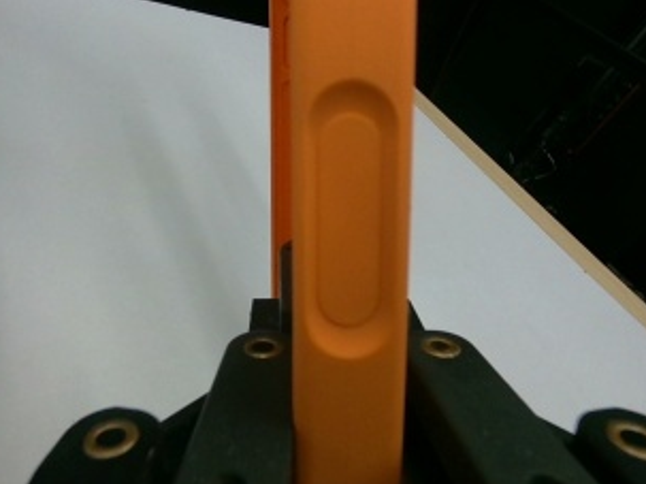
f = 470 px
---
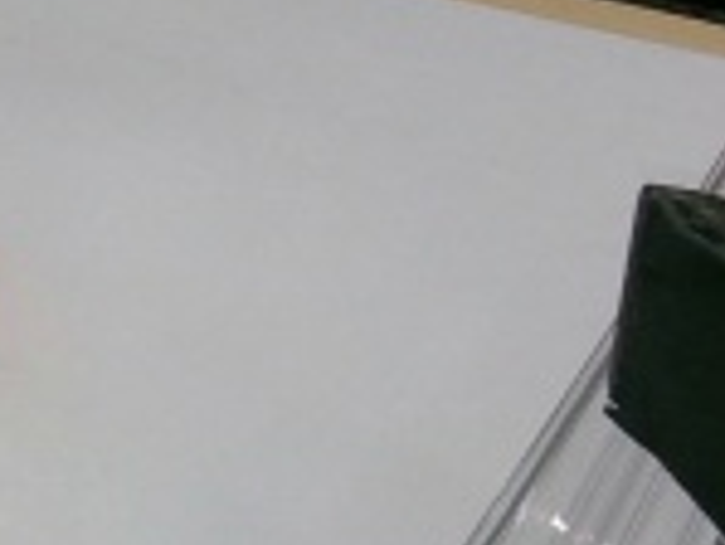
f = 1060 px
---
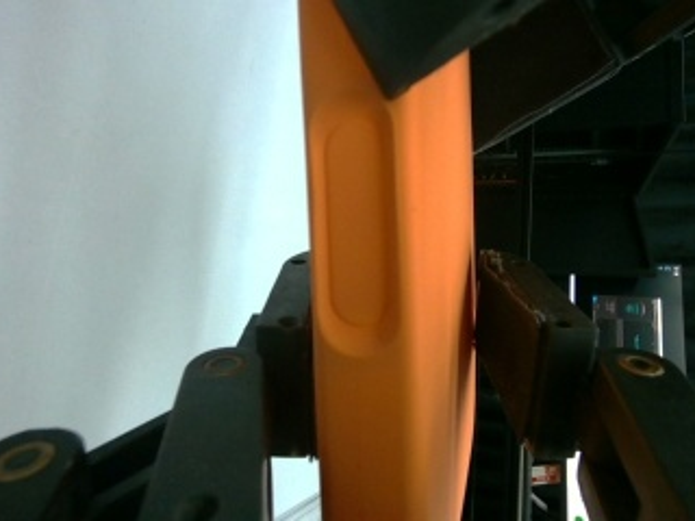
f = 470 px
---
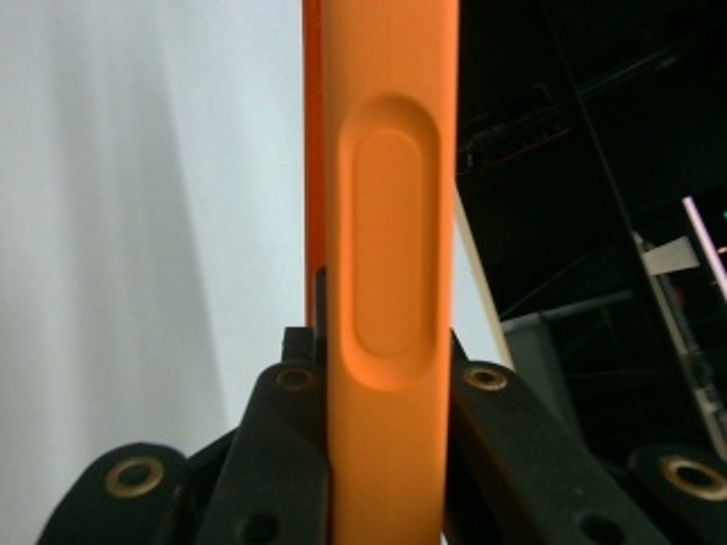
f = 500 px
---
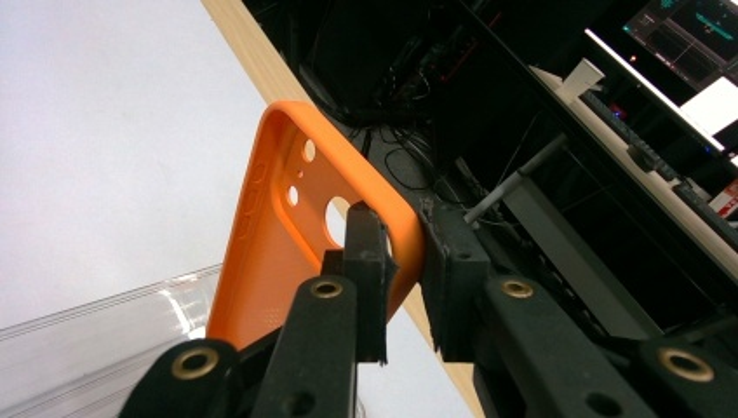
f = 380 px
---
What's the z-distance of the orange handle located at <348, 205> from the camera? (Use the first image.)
5 centimeters
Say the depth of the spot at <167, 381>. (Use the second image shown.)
27 centimeters
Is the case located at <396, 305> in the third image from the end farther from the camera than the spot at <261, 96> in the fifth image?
no
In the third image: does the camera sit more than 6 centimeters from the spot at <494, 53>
yes
